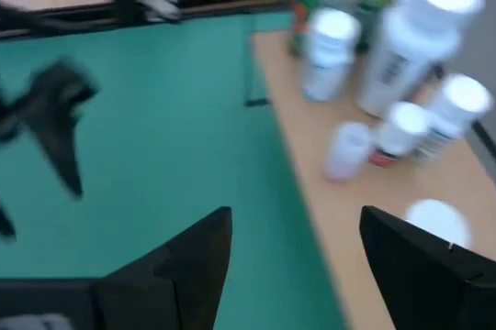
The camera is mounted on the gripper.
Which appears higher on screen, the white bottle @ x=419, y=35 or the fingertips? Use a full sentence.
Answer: The white bottle @ x=419, y=35 is higher in the image.
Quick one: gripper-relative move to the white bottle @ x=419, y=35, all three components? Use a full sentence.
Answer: The move that takes the tool tip to the white bottle @ x=419, y=35, in its own frame, is 4.4 inches to the right, 2.8 inches up and 6.5 inches forward.
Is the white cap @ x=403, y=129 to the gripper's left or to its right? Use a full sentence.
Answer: The lateral correction needed for the white cap @ x=403, y=129 is to the right.
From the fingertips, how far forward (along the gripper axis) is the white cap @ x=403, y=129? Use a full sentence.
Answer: The fingertips would draw even with the white cap @ x=403, y=129 after a forward move of 5.8 inches.
